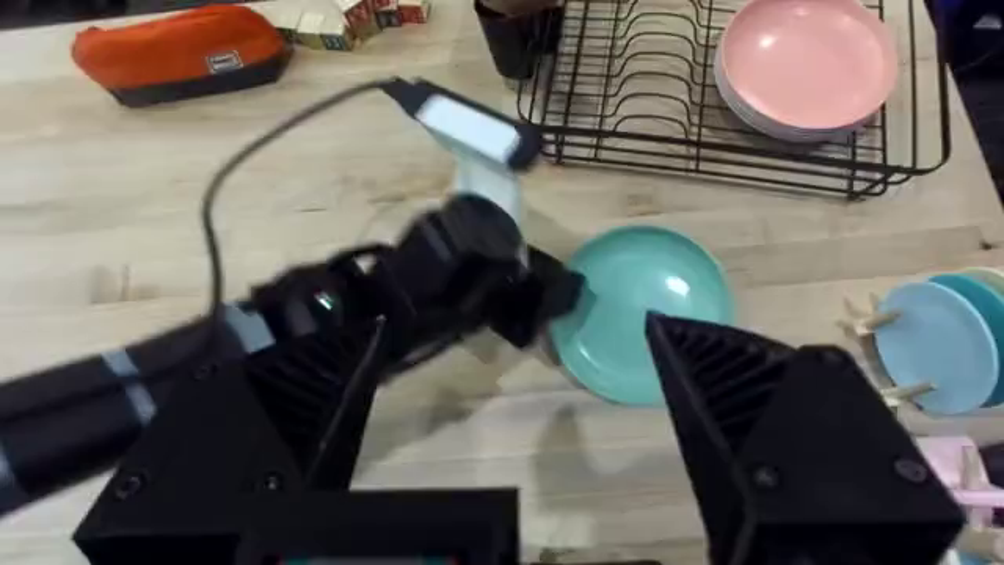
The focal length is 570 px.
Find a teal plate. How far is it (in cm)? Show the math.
Pixel: (650, 272)
Edge pixels: (578, 378), (691, 242)
Size in the image = sqrt((691 - 578)**2 + (378 - 242)**2) = 177 px
Physical size ~ 17.1 cm
Distance = focal length * physical size / size in the image = 570 * 17.1 / 177 = 55.1 cm
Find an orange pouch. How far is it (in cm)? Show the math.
Pixel: (210, 49)
Edge pixels: (85, 72), (281, 37)
Size in the image = sqrt((281 - 85)**2 + (72 - 37)**2) = 199 px
Physical size ~ 23.0 cm
Distance = focal length * physical size / size in the image = 570 * 23.0 / 199 = 65.9 cm
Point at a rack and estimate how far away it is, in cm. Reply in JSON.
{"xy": [625, 107], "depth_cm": 66.5}
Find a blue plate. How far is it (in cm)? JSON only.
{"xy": [935, 344], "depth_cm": 48.7}
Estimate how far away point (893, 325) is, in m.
0.525
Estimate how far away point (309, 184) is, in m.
0.668
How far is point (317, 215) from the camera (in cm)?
65.4
